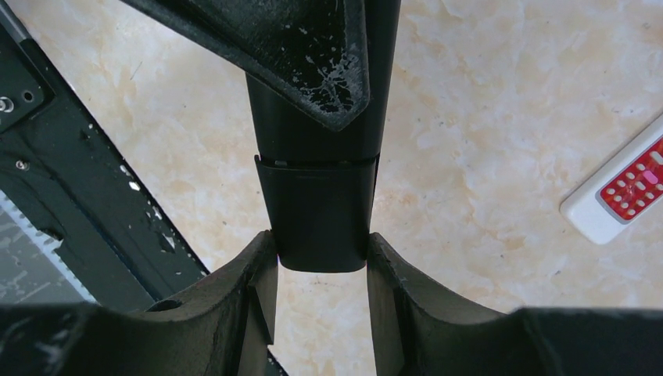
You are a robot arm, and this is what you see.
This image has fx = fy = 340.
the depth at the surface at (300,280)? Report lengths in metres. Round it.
The depth of the surface at (300,280) is 0.34 m.

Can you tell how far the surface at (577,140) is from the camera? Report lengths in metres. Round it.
The estimated depth of the surface at (577,140) from the camera is 0.29 m.

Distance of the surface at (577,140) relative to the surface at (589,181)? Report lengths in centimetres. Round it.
Taking depth into account, the surface at (589,181) and the surface at (577,140) are 4 cm apart.

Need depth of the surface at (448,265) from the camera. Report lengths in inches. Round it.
From the viewpoint of this photo, the surface at (448,265) is 13 in away.

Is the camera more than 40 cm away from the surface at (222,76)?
no

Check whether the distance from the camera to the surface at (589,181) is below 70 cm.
yes

